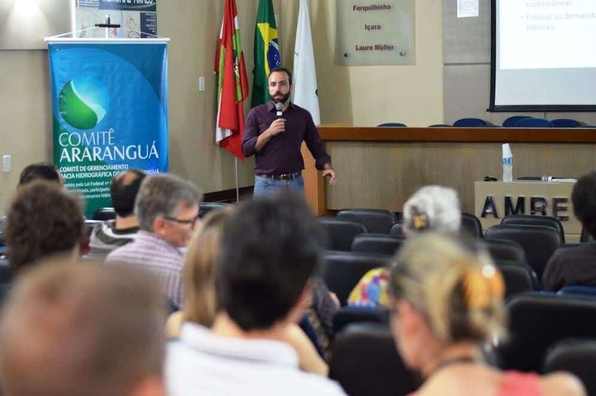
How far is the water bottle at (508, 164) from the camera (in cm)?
1140.4
